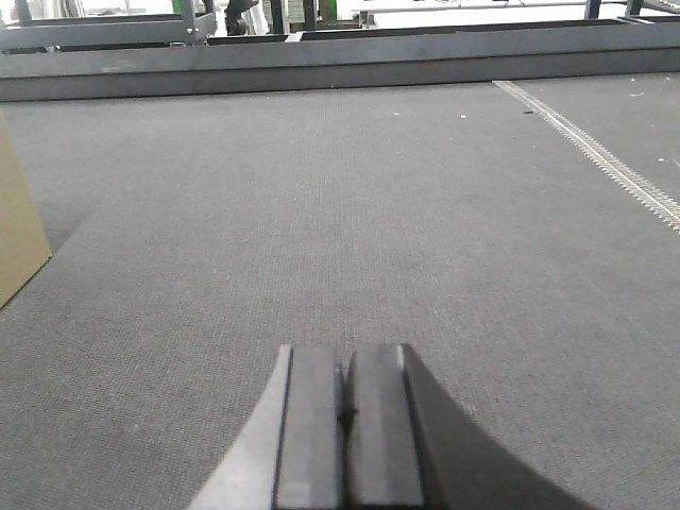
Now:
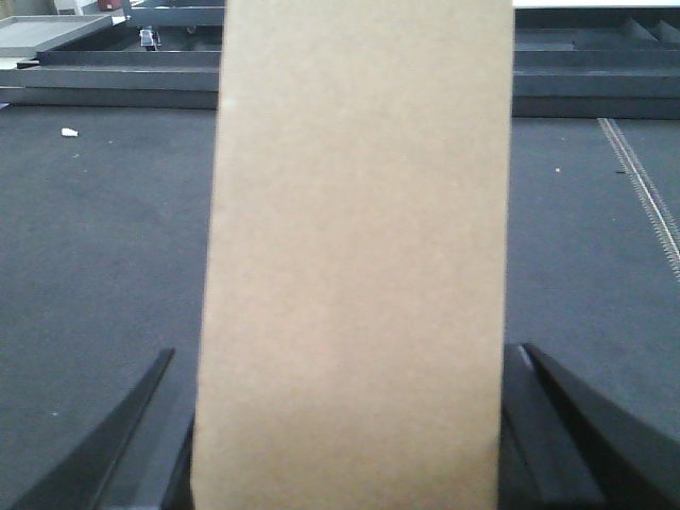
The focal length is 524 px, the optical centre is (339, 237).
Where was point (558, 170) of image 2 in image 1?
[463, 117]
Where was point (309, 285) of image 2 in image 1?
out of view
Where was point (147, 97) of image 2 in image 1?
out of view
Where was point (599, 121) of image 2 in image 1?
[495, 82]
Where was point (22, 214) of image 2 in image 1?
out of view
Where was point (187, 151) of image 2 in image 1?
[22, 137]
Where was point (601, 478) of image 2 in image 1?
on the gripper
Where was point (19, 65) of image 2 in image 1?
out of view
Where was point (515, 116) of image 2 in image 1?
[410, 81]
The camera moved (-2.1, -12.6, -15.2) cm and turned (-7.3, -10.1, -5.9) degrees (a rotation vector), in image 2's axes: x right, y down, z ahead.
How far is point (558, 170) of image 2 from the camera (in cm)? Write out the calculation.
Same point in image 1: (463, 117)
Lens distortion: small
With the camera's turn undone = (463, 117) rotated by (7.3, 10.1, 5.9) degrees = (590, 54)
Parallax in y = 54 - 170 = -116 px
Pixels from centre = 54 - 237 = -183 px
Depth = (focal length * move down - pixels from centre * move ahead) / parallax = (524 * (-12.6) - (-183) * (-15.2)) / (-116) = (-6602.4 - 2781.6) / (-116) = -9384 / (-116) = 80.9 cm
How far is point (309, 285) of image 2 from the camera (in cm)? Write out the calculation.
Same point in image 1: out of view, so can't triangulate
Depth ≈ 9.0 cm
